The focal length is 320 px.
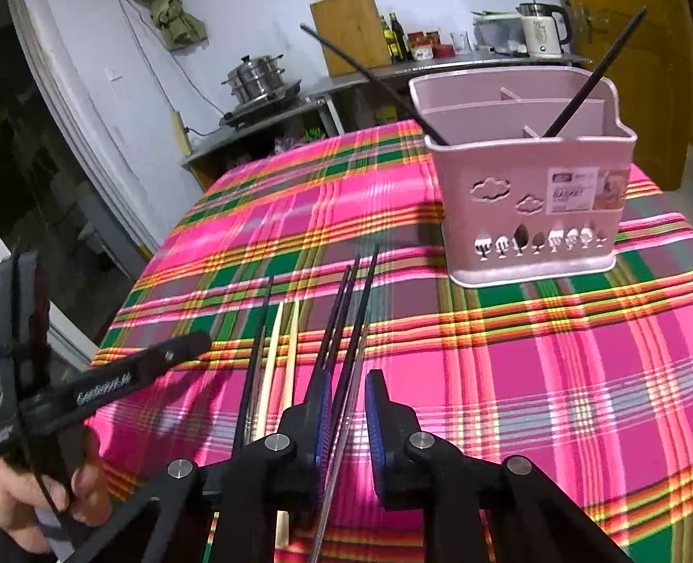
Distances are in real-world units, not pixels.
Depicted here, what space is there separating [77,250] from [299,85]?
2.61 meters

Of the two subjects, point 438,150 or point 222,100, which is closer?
point 438,150

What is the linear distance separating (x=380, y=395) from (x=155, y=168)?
1.47 m

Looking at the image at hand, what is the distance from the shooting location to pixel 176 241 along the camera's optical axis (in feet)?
1.62

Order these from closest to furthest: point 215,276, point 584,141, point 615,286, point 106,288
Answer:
point 584,141 → point 615,286 → point 215,276 → point 106,288

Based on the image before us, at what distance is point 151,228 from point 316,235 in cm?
122.1

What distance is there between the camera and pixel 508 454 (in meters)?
0.14

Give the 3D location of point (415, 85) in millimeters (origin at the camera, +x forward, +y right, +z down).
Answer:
(205, 53, -151)

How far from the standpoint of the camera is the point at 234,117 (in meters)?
1.19

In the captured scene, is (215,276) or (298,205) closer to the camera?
(215,276)

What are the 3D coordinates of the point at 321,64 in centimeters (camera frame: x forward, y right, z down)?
(135.9, -12.6, -113.1)

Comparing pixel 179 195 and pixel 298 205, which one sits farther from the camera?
pixel 179 195

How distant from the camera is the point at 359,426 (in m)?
0.18

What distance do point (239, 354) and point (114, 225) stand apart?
1.90 meters

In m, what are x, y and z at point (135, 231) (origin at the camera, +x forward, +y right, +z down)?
(1.233, -0.981, -0.250)

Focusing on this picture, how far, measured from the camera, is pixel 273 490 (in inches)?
2.43

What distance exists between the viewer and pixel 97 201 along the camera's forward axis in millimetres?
1416

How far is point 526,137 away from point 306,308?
0.22m

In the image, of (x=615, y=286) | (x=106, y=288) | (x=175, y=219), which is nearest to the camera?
(x=615, y=286)

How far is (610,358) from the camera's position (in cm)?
14.6

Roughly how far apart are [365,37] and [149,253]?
1.49 m

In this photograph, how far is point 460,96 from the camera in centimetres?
21.2

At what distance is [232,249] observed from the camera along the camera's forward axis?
1.264 feet
